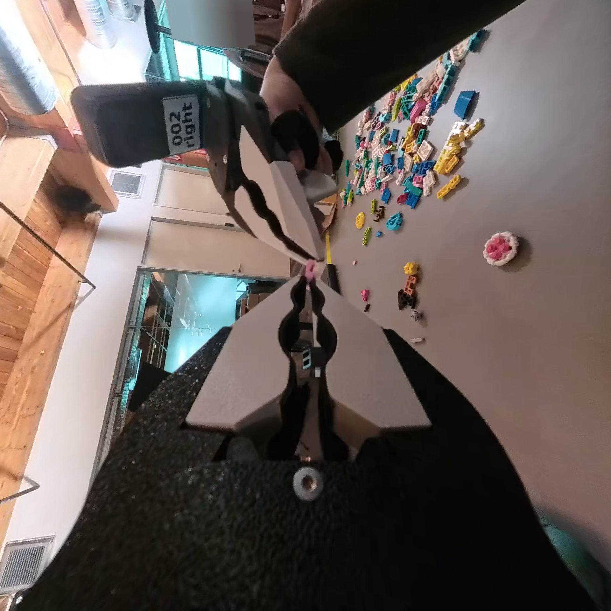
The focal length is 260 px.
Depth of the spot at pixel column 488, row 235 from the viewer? Approximately 238 millimetres.
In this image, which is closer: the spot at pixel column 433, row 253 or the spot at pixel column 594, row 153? The spot at pixel column 594, row 153.
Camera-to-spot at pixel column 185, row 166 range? Approximately 4876 millimetres.
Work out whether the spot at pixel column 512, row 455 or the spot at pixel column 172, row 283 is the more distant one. The spot at pixel column 172, row 283.
